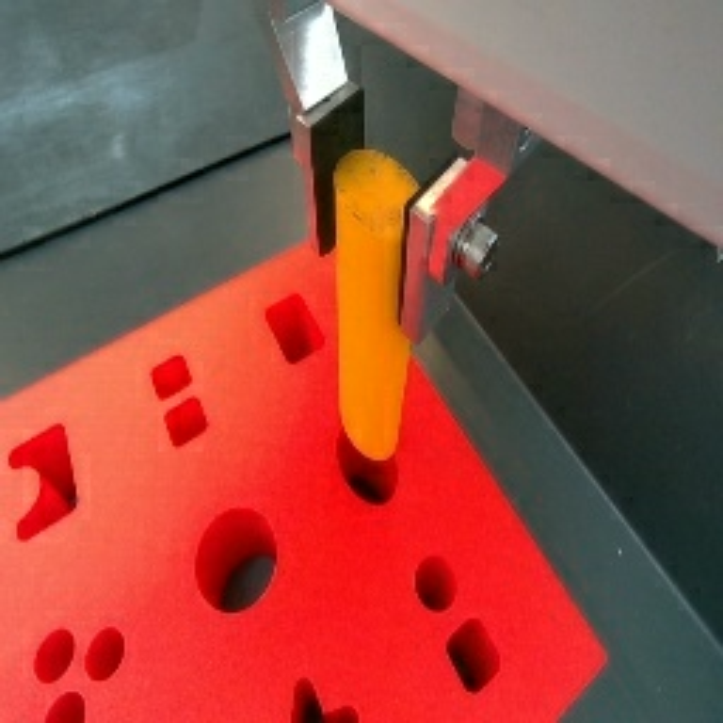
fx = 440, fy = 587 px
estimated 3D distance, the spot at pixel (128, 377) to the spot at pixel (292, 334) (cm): 9.5
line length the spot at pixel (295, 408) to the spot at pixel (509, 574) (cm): 11.8
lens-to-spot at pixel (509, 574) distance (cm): 19.2
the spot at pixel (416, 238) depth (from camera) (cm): 11.5
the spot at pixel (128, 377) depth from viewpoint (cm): 23.7
